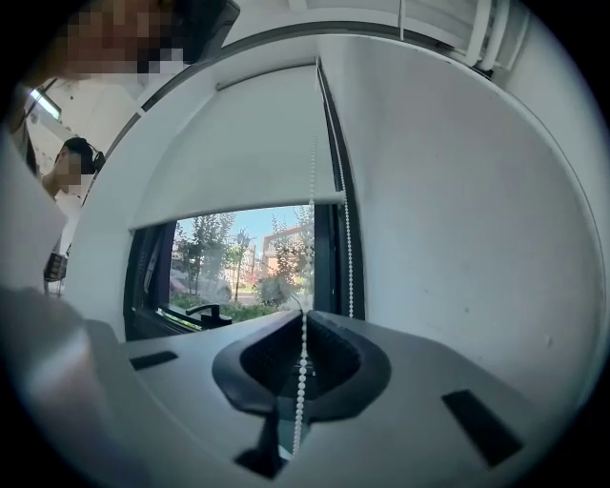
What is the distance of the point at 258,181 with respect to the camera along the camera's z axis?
279 millimetres

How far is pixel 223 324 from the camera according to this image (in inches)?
14.45

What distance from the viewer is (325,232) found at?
280 mm

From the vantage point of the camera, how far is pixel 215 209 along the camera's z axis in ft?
0.90

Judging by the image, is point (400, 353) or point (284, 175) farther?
point (284, 175)

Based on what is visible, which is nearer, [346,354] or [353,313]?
[346,354]

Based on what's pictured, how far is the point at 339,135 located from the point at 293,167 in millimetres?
150

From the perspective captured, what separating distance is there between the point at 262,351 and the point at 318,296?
198 mm

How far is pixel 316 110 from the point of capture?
13.41 inches

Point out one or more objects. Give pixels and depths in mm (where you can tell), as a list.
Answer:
- bead chain (311, 228)
- roller blind (238, 161): 306 mm
- dark-framed window (248, 258)

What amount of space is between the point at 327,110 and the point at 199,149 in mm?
420

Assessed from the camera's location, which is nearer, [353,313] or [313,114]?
[353,313]

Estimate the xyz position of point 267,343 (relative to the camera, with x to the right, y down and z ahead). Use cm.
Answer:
(-2.0, 5.3, 6.5)

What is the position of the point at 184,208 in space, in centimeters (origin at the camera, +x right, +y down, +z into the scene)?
(-30.0, -8.4, 29.1)

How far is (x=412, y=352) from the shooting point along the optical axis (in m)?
0.04

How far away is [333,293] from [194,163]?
1.668 ft

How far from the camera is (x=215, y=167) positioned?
1.026 ft

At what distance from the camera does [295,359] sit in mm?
87
